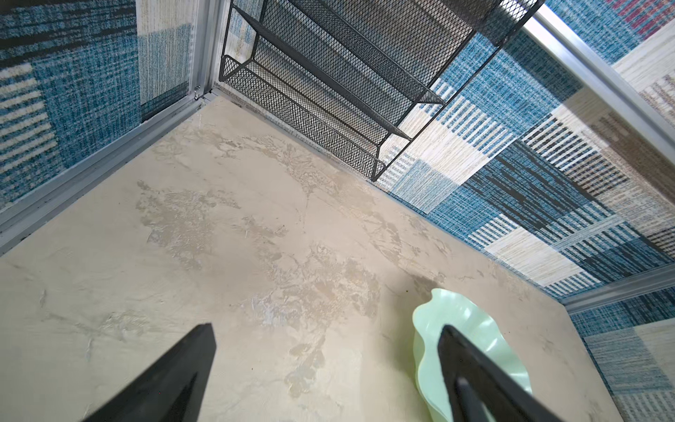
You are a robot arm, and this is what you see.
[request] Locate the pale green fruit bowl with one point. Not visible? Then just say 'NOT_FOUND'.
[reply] (475, 317)
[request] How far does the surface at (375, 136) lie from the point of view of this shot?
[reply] 52.8 centimeters
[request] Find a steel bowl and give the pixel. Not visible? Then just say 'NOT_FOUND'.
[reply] NOT_FOUND
